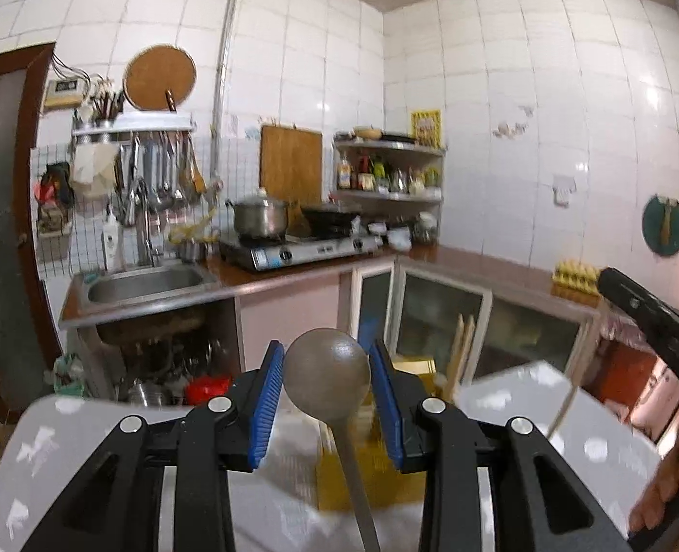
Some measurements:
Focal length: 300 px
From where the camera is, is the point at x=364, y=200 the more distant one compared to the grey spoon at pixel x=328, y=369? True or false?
true
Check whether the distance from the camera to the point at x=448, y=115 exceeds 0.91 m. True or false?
true
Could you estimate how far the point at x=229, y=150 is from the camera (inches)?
54.0 in
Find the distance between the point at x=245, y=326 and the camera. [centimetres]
107.1 cm
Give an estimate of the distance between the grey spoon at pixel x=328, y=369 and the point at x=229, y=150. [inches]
60.4 in
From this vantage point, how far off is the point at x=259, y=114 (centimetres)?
143.2 cm
